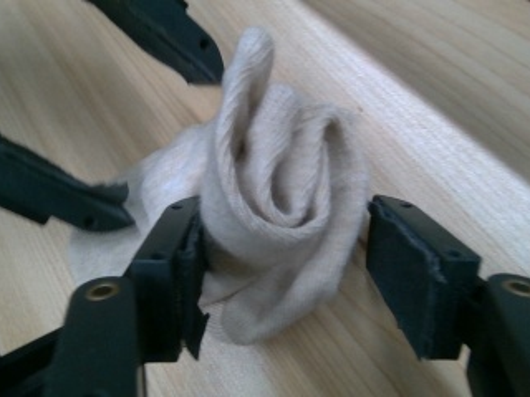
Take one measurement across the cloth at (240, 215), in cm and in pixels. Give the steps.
Physical size ≈ 5.9 cm
Edges: (162, 149), (332, 293)
Size in the image = sqrt((332 - 162)^2 + (293 - 149)^2) = 223 px
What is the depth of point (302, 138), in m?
0.075
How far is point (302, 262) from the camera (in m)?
0.079
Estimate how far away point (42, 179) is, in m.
0.090
